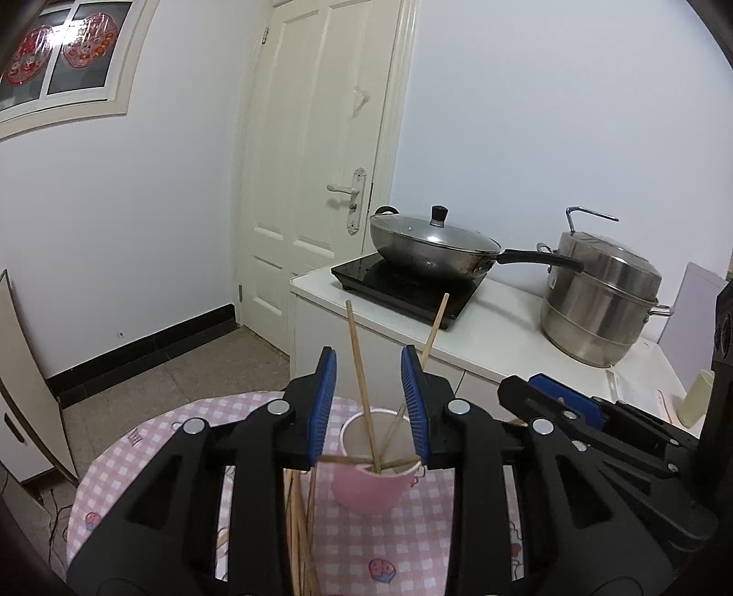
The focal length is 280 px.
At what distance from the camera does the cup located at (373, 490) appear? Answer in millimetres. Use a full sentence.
In camera coordinates, the cup located at (373, 490) has a depth of 203 millimeters.
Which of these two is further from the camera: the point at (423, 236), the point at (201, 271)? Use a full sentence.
Comparing the point at (201, 271) and the point at (423, 236), the more distant object is the point at (201, 271).
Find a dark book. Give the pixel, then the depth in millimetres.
I can't see the dark book here.
